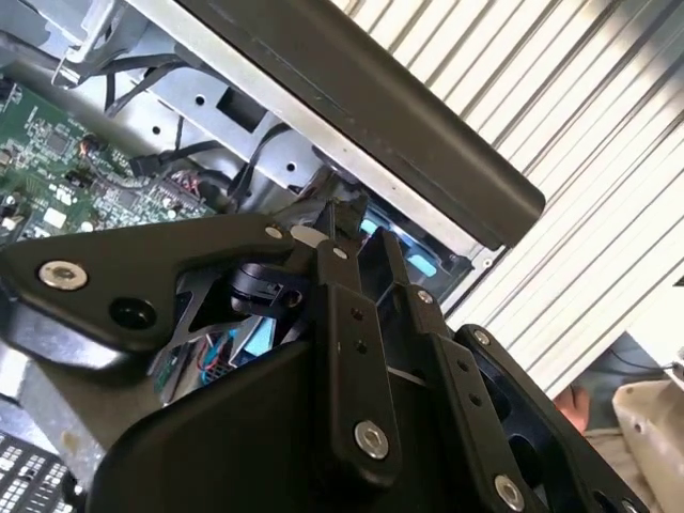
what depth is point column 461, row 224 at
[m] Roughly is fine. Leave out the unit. 0.20
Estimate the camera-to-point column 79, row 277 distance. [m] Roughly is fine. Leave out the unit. 0.07
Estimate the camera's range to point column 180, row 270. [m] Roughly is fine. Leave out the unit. 0.08
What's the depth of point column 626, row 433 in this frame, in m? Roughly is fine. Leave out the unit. 0.67
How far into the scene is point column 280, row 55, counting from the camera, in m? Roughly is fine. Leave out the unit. 0.16
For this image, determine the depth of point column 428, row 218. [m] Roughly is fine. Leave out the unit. 0.20
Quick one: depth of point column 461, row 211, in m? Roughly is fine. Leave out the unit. 0.20
